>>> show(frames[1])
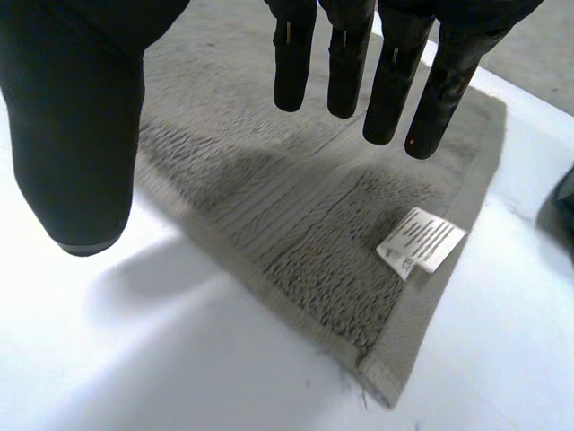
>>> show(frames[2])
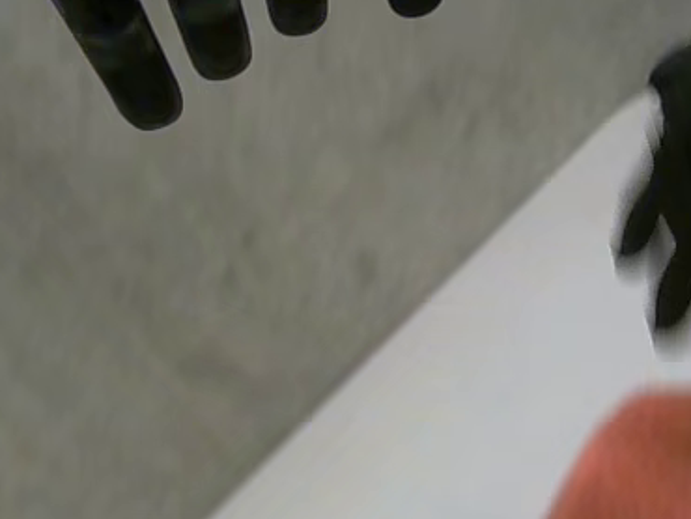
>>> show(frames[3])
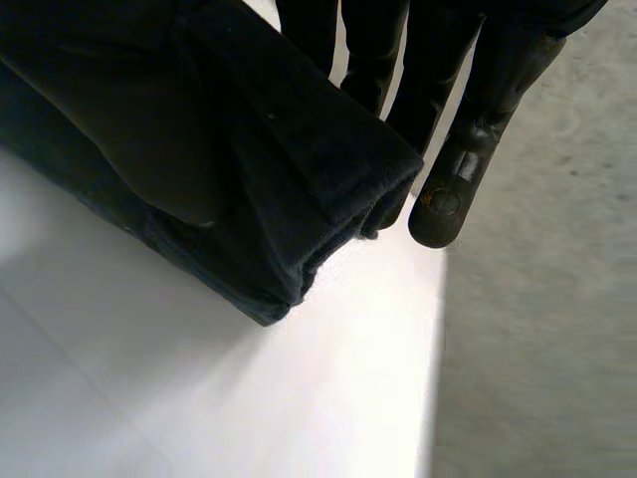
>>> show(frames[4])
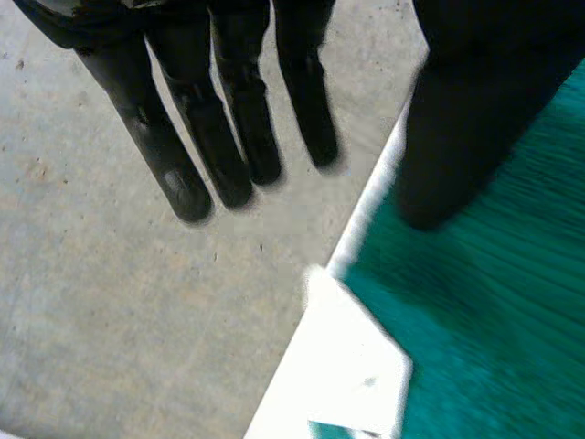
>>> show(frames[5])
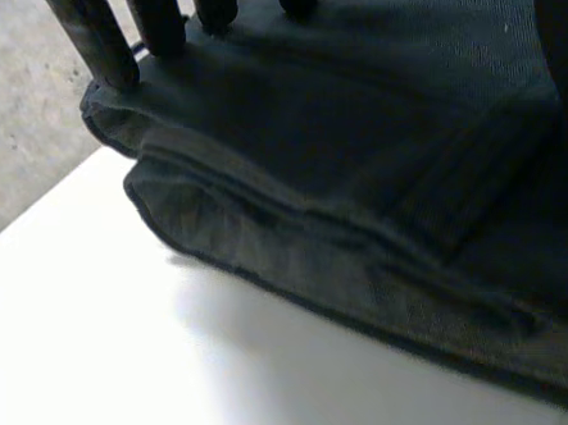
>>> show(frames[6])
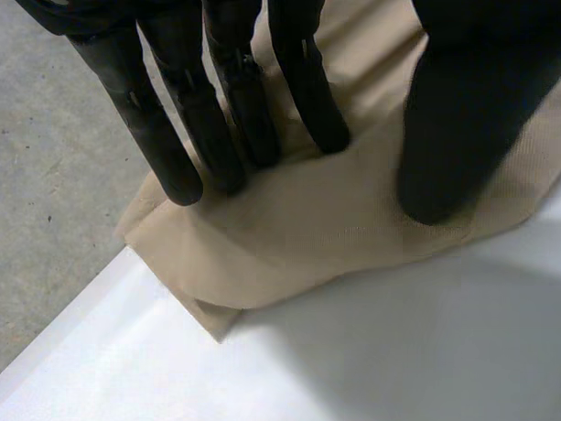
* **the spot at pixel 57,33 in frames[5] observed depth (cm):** 54.5
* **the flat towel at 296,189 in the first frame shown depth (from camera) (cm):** 19.4
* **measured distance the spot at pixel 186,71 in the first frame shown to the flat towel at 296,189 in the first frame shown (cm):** 12.8
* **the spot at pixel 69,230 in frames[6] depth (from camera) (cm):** 50.6
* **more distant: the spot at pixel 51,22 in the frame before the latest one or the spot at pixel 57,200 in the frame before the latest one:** spot at pixel 51,22 in the frame before the latest one
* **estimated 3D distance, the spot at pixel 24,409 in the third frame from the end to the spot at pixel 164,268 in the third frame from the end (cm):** 25.8
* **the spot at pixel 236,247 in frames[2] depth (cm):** 68.9
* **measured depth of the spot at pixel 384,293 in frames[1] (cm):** 16.2
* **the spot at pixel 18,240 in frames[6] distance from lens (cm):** 48.1
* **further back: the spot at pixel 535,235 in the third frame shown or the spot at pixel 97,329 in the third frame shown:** spot at pixel 535,235 in the third frame shown
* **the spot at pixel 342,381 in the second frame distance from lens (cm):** 72.1
